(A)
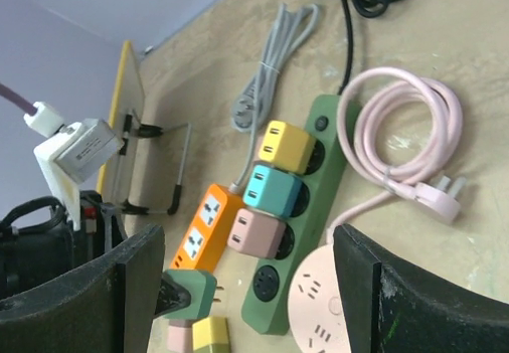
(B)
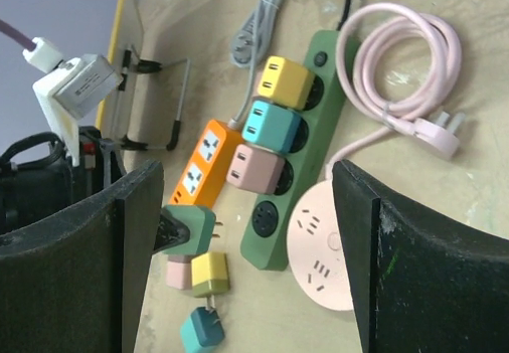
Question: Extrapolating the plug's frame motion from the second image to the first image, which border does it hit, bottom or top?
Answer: bottom

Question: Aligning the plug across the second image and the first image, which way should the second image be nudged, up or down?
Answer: down

